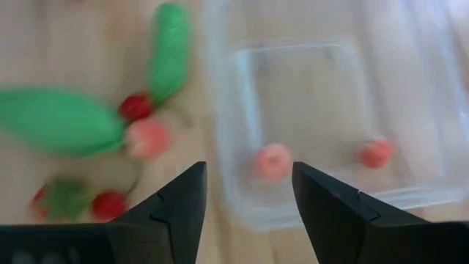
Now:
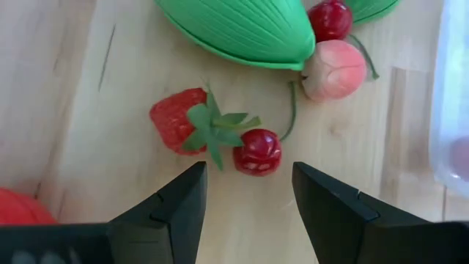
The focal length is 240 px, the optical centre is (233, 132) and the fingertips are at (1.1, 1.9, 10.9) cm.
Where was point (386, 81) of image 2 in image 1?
[199, 126]
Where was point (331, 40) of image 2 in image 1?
[137, 120]
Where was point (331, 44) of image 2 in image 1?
[136, 123]
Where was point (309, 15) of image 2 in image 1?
[119, 109]
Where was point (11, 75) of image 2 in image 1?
out of view
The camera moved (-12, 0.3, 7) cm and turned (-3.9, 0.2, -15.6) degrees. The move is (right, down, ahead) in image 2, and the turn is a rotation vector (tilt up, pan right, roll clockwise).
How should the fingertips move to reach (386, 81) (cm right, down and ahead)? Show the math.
Same point in image 1: (199, 126)
Lens distortion: small
With the camera's turn undone = (199, 126) rotated by (3.9, -0.2, 15.6) degrees = (203, 101)
Shift in x = 203 - 386 = -183 px
Pixels from centre = 203 - 233 = -30 px
Depth = (focal length * move right - pixels from centre * move ahead) / shift = (240 * (-12) - (-30) * 7) / (-183) = (-2880 - (-210)) / (-183) = -2670 / (-183) = 14.6 cm
Right of the camera = (x - centre x) * depth / focal length = (386 - 233) * 14.6 / 240 = 9.3 cm
Down from the camera = (y - centre y) * depth / focal length = (81 - 132) * 14.6 / 240 = -3.1 cm
From the fingertips = (right, down, depth) - fingertips = (9.3, -3.1, 14.6) - (1.1, 1.9, 10.9) = (8.2, -5.0, 3.7) cm
Between the fingers? no
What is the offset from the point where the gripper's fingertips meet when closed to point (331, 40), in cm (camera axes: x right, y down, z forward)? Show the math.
Same point in image 1: (137, 120)
Lens distortion: small
With the camera's turn undone = (137, 120) rotated by (3.9, -0.2, 15.6) degrees = (144, 78)
Shift in x = 144 - 331 = -187 px
Pixels from centre = 144 - 233 = -89 px
Depth = (focal length * move right - pixels from centre * move ahead) / shift = (240 * (-12) - (-89) * 7) / (-187) = (-2880 - (-623)) / (-187) = -2257 / (-187) = 12.1 cm
Right of the camera = (x - centre x) * depth / focal length = (331 - 233) * 12.1 / 240 = 4.9 cm
Down from the camera = (y - centre y) * depth / focal length = (40 - 132) * 12.1 / 240 = -4.6 cm
From the fingertips = (right, down, depth) - fingertips = (4.9, -4.6, 12.1) - (1.1, 1.9, 10.9) = (3.8, -6.5, 1.2) cm
Between the fingers? no
